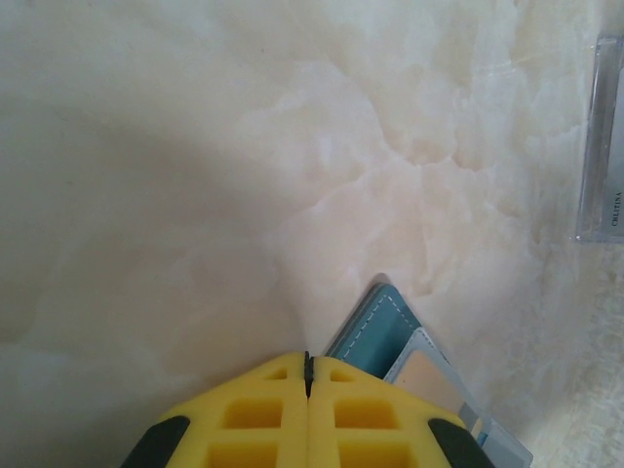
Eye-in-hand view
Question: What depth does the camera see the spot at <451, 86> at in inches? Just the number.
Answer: 4.7

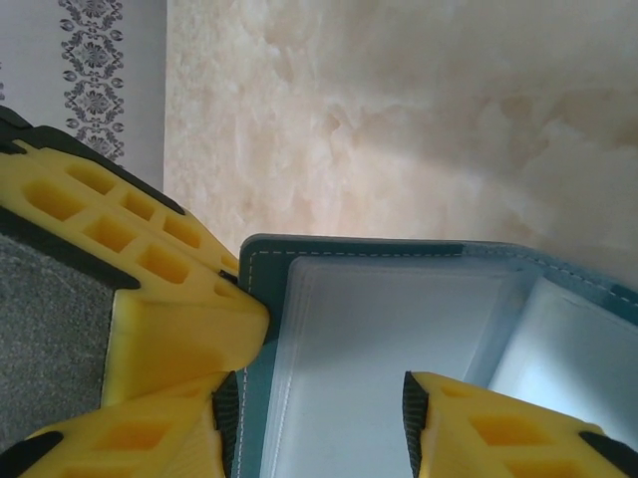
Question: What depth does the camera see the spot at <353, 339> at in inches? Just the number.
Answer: 4.0

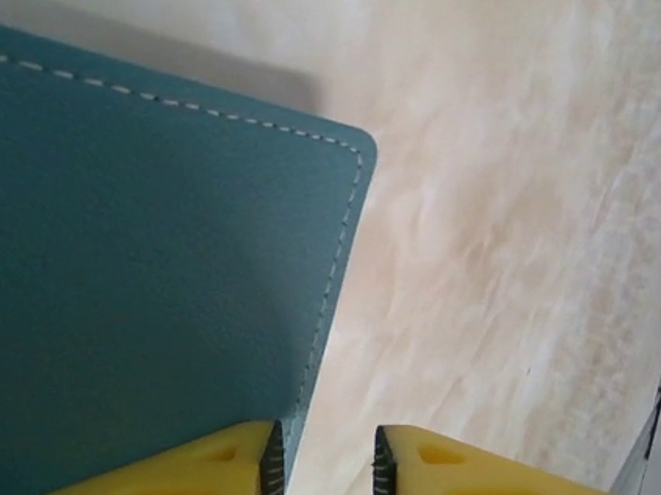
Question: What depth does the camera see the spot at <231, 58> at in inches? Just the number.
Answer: 3.2

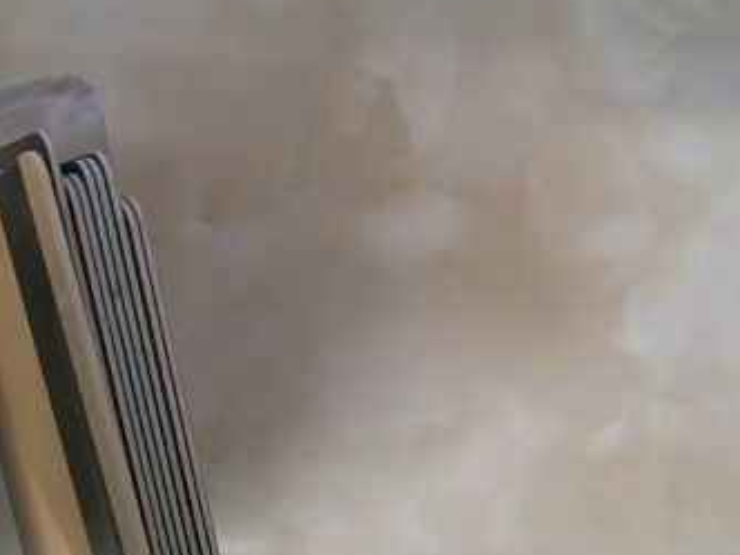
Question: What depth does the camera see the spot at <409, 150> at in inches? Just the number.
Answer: 6.2

